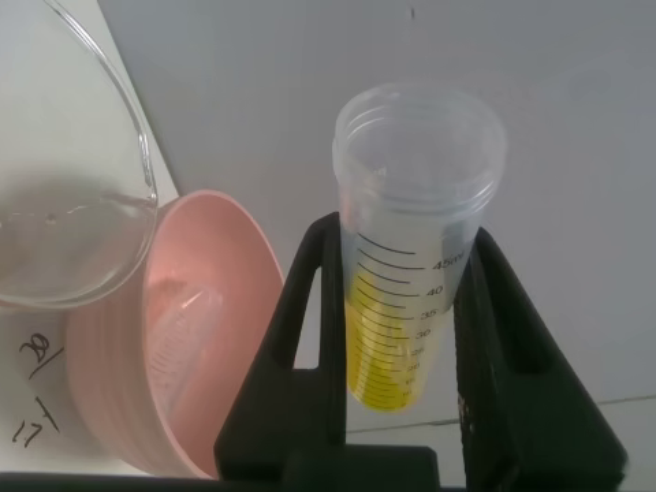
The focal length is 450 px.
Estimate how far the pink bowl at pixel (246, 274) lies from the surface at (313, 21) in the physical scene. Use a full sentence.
The real-world distance between the surface at (313, 21) and the pink bowl at pixel (246, 274) is approximately 0.165 m.
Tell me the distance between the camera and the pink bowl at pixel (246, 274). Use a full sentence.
The distance between the lens and the pink bowl at pixel (246, 274) is 0.295 m.
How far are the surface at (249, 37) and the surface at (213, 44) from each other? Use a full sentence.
The segment joining the surface at (249, 37) and the surface at (213, 44) has a length of 0.025 m.
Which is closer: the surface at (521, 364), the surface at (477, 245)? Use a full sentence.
The surface at (521, 364) and the surface at (477, 245) differ in depth, and the closer of them is the surface at (521, 364).
